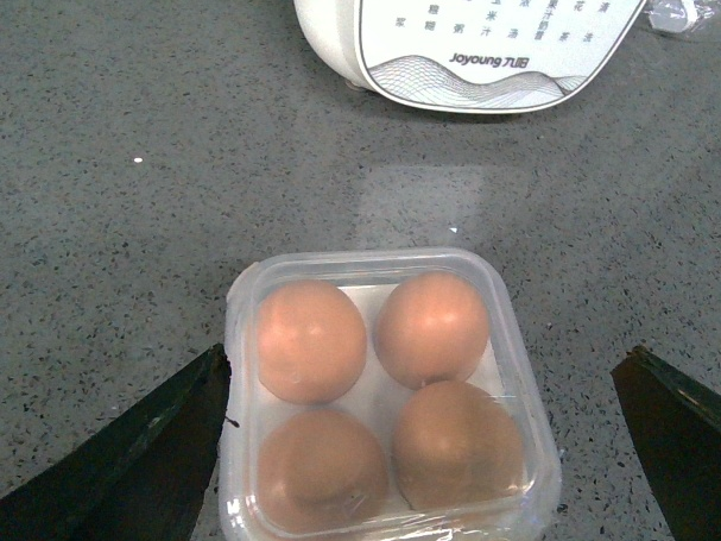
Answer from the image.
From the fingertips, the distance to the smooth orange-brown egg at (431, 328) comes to 5.2 cm.
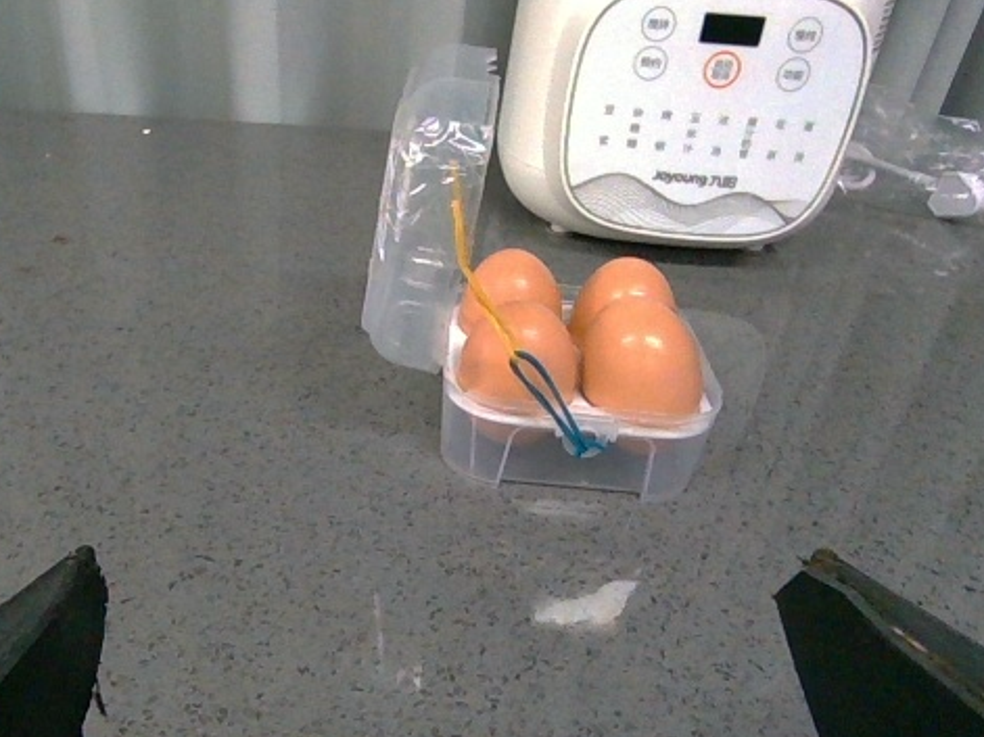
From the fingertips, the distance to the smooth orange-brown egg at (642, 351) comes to 20.5 cm.
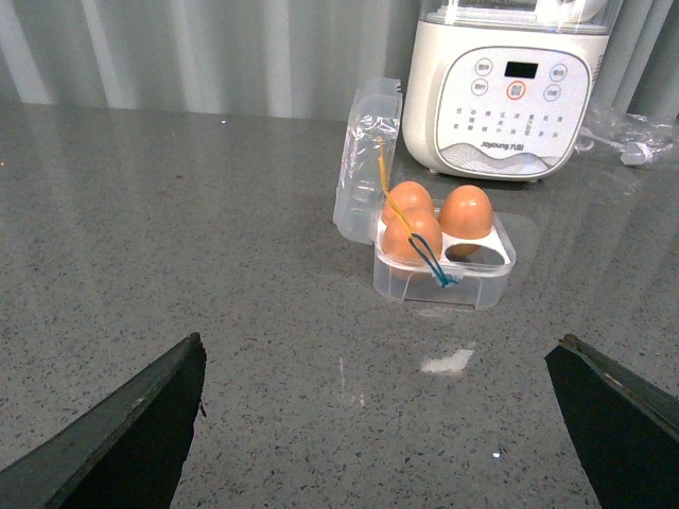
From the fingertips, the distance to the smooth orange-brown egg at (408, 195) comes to 23.4 cm.
